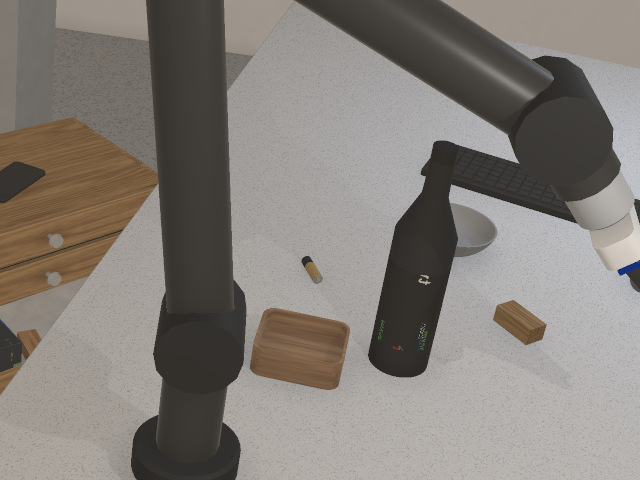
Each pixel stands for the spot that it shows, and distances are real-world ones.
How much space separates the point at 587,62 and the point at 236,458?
159.9 centimetres

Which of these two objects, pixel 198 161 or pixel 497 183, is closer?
pixel 198 161

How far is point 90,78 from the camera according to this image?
152.55 inches

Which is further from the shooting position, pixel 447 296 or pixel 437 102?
pixel 437 102

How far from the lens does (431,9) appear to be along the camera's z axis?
101.4 cm

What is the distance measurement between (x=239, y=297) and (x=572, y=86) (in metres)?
0.39

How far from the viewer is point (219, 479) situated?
4.061 feet

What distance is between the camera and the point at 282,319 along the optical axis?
151.2cm

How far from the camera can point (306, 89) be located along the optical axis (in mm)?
2220

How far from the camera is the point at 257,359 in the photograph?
143.6 centimetres

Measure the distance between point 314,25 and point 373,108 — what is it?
405 mm

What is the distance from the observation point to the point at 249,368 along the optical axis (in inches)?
57.27

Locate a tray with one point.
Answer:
(300, 348)

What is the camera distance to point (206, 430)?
122.5 cm

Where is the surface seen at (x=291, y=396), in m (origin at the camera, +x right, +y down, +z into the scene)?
(-0.034, 0.185, 1.420)

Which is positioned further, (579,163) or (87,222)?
(87,222)

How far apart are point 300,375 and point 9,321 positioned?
1103mm

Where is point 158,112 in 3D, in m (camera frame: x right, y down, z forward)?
(-0.142, -0.112, 1.055)

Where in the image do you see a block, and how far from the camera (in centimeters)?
(519, 322), 159.3 centimeters
